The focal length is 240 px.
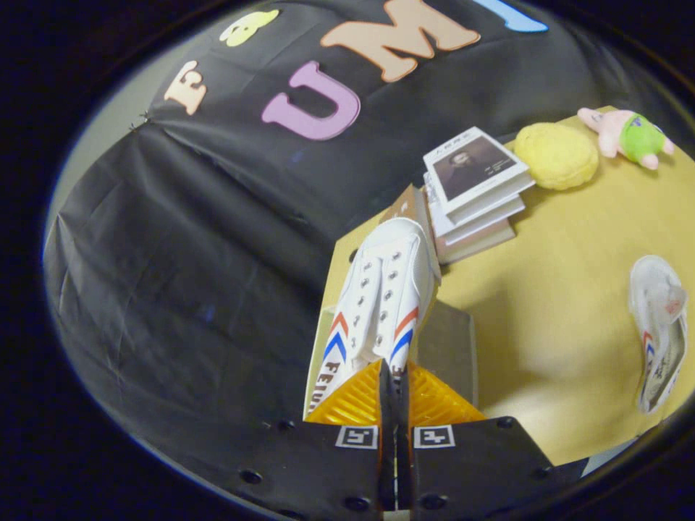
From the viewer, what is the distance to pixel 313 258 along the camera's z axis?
978mm

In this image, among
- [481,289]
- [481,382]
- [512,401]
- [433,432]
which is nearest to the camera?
[433,432]

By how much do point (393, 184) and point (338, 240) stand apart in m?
0.392

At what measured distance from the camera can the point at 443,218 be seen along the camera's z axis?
39.8 centimetres

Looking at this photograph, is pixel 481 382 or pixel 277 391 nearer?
pixel 481 382

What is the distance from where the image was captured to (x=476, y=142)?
15.24 inches

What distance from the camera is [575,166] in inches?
8.26

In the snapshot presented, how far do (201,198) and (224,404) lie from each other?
79.8 centimetres

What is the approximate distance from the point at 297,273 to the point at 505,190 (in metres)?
0.783

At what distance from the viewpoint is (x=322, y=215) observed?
97.9 cm

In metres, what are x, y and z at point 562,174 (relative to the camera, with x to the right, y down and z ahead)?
(0.325, -0.166, 0.234)

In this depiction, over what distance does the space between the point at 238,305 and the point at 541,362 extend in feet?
2.654

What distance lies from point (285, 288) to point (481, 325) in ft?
2.318

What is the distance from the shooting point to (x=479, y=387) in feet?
0.821

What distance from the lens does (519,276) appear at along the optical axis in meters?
0.292

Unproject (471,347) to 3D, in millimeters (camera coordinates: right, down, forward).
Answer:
(175, 147, 289)

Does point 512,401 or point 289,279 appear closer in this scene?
point 512,401

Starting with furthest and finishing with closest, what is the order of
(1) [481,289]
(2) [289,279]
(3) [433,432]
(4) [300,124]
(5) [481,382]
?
1. (2) [289,279]
2. (4) [300,124]
3. (1) [481,289]
4. (5) [481,382]
5. (3) [433,432]

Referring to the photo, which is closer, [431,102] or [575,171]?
[575,171]

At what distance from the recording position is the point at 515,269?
0.994 ft

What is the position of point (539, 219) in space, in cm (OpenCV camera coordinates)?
(32.3, -8.8, 30.5)

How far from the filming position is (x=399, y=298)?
0.453 feet

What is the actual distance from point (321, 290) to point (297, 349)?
0.290 m
